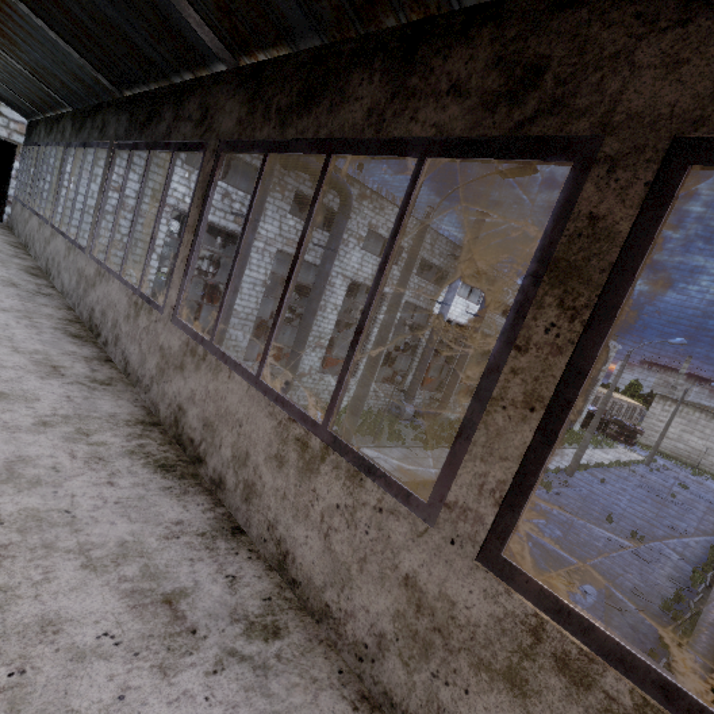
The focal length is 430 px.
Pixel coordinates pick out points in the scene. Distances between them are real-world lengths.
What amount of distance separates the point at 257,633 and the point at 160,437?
6.41 ft

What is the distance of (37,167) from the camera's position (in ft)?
33.5

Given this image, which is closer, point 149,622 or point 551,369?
point 551,369

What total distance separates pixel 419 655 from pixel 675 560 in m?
24.4

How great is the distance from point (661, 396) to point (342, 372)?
76.0m

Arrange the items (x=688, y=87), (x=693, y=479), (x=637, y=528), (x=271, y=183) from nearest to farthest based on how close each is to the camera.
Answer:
(x=688, y=87) < (x=271, y=183) < (x=637, y=528) < (x=693, y=479)

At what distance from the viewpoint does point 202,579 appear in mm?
2074

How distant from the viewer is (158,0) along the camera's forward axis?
3381 millimetres

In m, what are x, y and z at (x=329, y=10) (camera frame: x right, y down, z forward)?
(-0.16, -1.90, 2.51)

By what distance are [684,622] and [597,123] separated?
17985 mm

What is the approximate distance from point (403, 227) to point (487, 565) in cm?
151

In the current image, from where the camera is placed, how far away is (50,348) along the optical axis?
440cm

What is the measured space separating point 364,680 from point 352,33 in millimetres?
3330

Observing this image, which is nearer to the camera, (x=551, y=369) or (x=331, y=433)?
(x=551, y=369)

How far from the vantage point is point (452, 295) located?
25794 millimetres

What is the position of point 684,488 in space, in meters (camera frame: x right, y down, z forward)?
(30.47, 12.42, 40.12)

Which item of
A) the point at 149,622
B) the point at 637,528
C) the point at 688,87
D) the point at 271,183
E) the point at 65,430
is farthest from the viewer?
the point at 637,528

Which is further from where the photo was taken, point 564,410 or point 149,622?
point 149,622

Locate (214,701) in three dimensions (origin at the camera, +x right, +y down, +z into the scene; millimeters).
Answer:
(-531, 1282, 1516)

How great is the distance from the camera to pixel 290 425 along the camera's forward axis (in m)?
2.43

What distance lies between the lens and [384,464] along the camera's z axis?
59.6 feet

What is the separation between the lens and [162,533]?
230cm

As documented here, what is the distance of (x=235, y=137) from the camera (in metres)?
3.39
